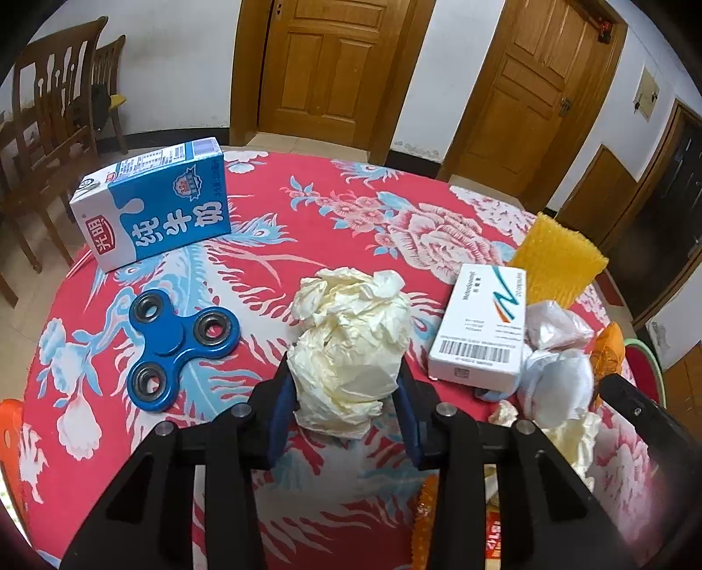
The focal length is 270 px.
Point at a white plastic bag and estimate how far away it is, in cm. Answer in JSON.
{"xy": [345, 359], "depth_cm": 9.0}
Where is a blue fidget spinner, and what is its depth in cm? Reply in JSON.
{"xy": [174, 339], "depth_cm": 11.5}
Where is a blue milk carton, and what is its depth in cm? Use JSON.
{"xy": [154, 202], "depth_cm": 12.9}
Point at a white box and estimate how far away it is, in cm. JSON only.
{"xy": [476, 349], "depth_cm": 12.5}
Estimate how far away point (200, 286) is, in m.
0.15
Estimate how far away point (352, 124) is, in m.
1.53
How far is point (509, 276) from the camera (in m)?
0.16
